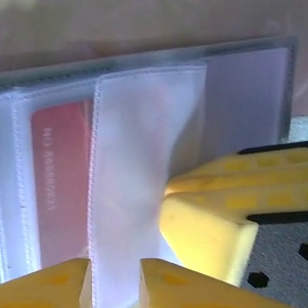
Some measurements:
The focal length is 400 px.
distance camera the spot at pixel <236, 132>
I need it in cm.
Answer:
17.6 centimetres
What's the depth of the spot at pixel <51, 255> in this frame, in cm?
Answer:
13.2 centimetres
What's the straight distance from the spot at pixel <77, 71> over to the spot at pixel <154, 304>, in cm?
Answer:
7.5 centimetres
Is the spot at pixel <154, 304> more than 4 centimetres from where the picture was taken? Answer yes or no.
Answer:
yes
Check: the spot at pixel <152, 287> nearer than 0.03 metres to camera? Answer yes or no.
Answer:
no
